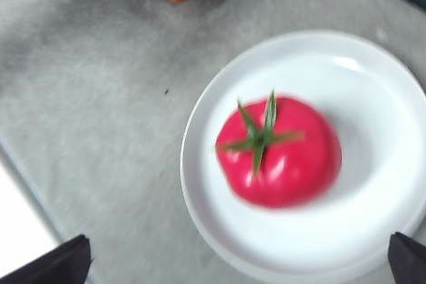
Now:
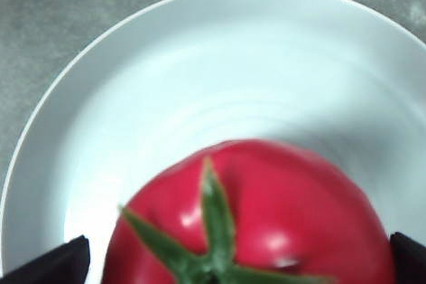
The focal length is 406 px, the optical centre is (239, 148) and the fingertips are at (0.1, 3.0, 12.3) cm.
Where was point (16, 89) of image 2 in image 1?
[184, 106]
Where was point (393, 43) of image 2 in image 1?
[364, 52]
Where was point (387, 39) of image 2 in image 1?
[361, 51]
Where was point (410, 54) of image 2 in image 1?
[373, 56]
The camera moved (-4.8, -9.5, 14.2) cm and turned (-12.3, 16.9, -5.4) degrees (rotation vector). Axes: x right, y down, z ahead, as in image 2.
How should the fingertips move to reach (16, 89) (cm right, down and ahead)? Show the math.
Match in image 1: (184, 106)
Lens distortion: small
With the camera's turn undone = (184, 106) rotated by (12.3, -16.9, 5.4) degrees = (56, -6)
Shift in y = -6 - 89 = -95 px
Pixels from centre = -6 - 148 = -154 px
Depth = (focal length * move down - pixels from centre * move ahead) / shift = (406 * (-9.5) - (-154) * 14.2) / (-95) = (-3857 - (-2186.8)) / (-95) = -1670.2 / (-95) = 17.6 cm
Right of the camera = (x - centre x) * depth / focal length = (16 - 239) * 17.6 / 406 = -9.7 cm
Down from the camera = (y - centre y) * depth / focal length = (89 - 148) * 17.6 / 406 = -2.6 cm
Offset = (right, down, depth) - fingertips = (-9.7, -2.6, 17.6) - (0.1, 3.0, 12.3) = (-9.8, -5.6, 5.3) cm
Between the fingers? no
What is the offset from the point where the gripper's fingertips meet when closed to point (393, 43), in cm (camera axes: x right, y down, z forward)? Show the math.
Match in image 1: (364, 52)
Lens distortion: small
With the camera's turn undone = (364, 52) rotated by (12.3, -16.9, 5.4) degrees = (257, -32)
Shift in x = 257 - 393 = -136 px
Pixels from centre = 257 - 239 = 18 px
Depth = (focal length * move right - pixels from centre * move ahead) / shift = (406 * (-4.8) - 18 * 14.2) / (-136) = (-1948.8 - 255.6) / (-136) = -2204.4 / (-136) = 16.2 cm
Right of the camera = (x - centre x) * depth / focal length = (393 - 239) * 16.2 / 406 = 6.1 cm
Down from the camera = (y - centre y) * depth / focal length = (43 - 148) * 16.2 / 406 = -4.2 cm
Offset = (right, down, depth) - fingertips = (6.1, -4.2, 16.2) - (0.1, 3.0, 12.3) = (6.0, -7.2, 3.9) cm
Between the fingers? no
